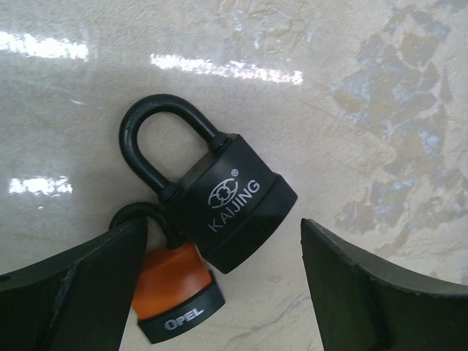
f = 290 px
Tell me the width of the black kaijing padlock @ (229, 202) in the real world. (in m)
It's about 0.050 metres across.
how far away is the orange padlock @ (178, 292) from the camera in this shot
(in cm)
I'd estimate 14.4 centimetres.
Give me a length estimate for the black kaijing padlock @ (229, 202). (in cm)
I'd guess 8.9 centimetres.
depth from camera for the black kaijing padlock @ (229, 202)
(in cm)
Maybe 13.4 centimetres.
